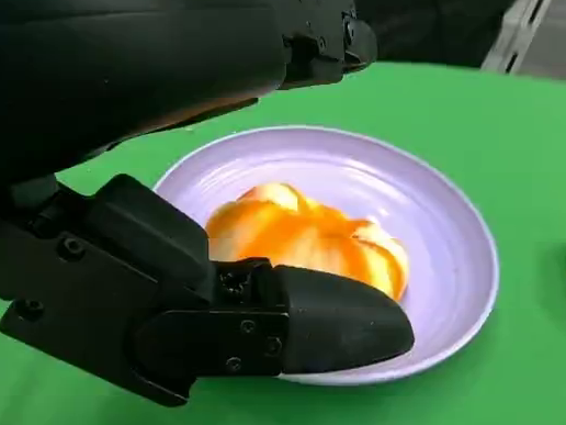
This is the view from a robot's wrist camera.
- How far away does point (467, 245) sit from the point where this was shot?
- 258 millimeters
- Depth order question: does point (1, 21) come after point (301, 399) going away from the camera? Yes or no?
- No
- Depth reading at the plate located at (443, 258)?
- 261 millimeters
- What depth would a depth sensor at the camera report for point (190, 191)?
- 272 millimeters
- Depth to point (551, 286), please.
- 266 millimeters
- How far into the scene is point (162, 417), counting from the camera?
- 187 millimeters
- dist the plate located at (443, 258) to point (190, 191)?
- 161 millimeters
